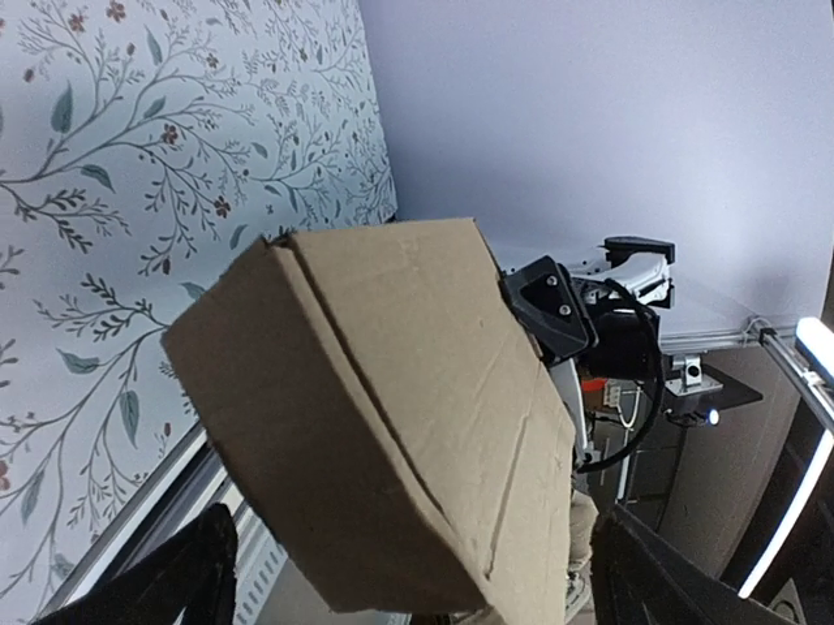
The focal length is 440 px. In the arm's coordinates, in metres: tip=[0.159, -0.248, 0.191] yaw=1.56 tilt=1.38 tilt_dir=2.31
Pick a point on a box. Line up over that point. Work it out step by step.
Box: pixel (381, 409)
Spot straight below the gripper: (414, 535)
Error right in the picture ≈ -0.017 m
Error up in the picture ≈ 0.029 m
Picture right, in the arm's axes = (cos(yaw), sin(yaw)) = (cos(1.56), sin(1.56)) = (0.011, 1.000)
Picture up, in the arm's axes = (-sin(yaw), cos(yaw)) = (-1.000, 0.011)
Move = error right * picture right + error up * picture up = -0.017 * (0.011, 1.000) + 0.029 * (-1.000, 0.011) = (-0.029, -0.017) m
Target = tip + move = (0.159, -0.248) + (-0.029, -0.017) = (0.130, -0.265) m
Length of the move = sqrt((-0.029)^2 + (-0.017)^2) = 0.034 m
Already lined up (within 0.02 m)? 0.034 >= 0.02, so no
